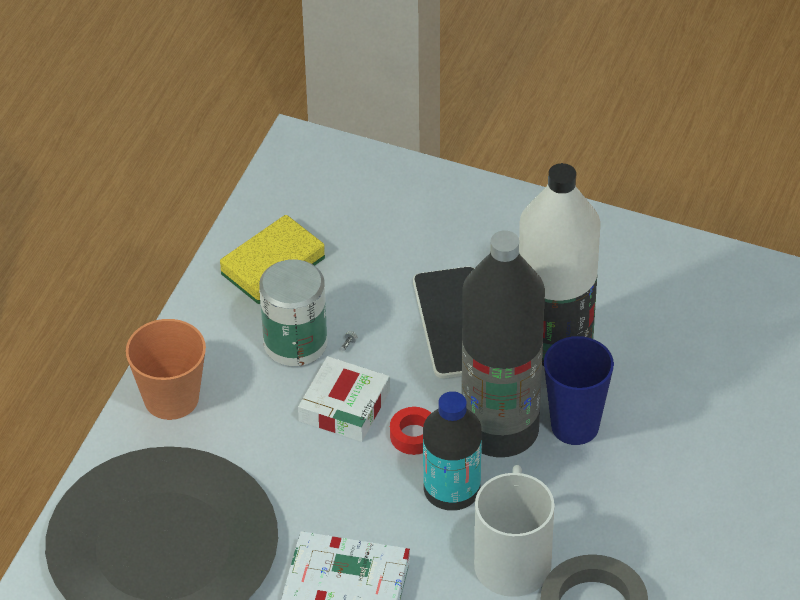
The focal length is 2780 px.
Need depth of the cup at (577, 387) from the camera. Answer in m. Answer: 3.13 m.
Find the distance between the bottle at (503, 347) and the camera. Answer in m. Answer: 2.97 m.
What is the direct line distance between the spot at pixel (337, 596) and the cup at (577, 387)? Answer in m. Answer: 0.38 m.
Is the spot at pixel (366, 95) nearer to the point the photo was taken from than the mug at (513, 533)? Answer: No.
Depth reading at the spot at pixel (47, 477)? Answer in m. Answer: 4.19 m.
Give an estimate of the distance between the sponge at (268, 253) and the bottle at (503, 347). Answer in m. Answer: 0.43 m.
